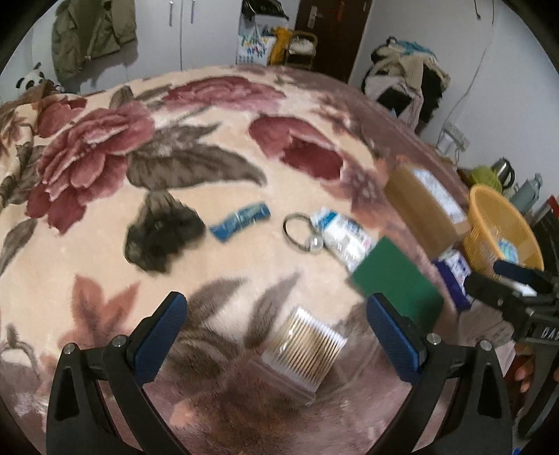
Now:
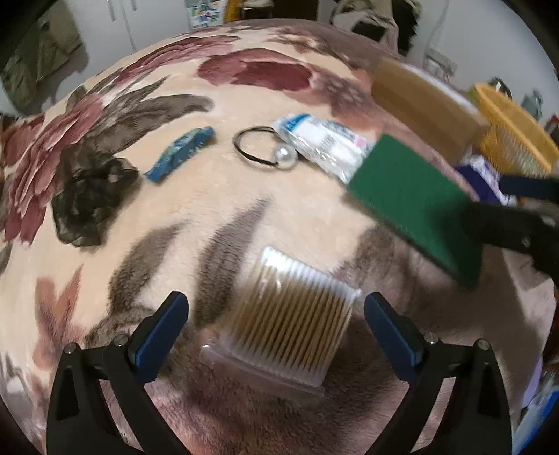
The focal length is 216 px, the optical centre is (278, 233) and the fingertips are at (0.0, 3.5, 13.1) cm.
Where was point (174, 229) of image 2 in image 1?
[237, 282]
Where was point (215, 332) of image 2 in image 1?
[258, 352]
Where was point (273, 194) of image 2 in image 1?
[304, 270]
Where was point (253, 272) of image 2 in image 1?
[286, 318]
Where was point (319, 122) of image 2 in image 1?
[343, 224]
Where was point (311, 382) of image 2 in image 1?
[310, 389]
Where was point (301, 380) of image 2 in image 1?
[305, 387]
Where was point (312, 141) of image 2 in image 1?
[336, 239]
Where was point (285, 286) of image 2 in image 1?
[305, 329]
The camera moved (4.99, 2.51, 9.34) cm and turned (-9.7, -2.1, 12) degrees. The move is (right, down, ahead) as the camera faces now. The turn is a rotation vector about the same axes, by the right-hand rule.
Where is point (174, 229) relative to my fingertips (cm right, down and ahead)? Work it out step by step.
Same point in image 1: (237, 282)
Lens distortion: too large to triangulate
Depth ≈ 15.2 cm
Right of the camera ≈ -8.1 cm
Down from the camera ≈ -0.3 cm
From the fingertips = (right, down, depth) - fingertips = (-8.1, -0.3, 15.2) - (0.0, 3.5, 13.1) = (-8.1, -3.8, 2.1) cm
Between the fingers? no
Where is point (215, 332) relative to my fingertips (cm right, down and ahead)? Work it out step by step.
Same point in image 1: (258, 352)
Lens distortion: too large to triangulate
Depth ≈ 12.8 cm
Right of the camera ≈ -4.2 cm
Down from the camera ≈ 6.6 cm
From the fingertips = (right, down, depth) - fingertips = (-4.2, 6.6, 12.8) - (0.0, 3.5, 13.1) = (-4.2, 3.1, -0.3) cm
Between the fingers? no
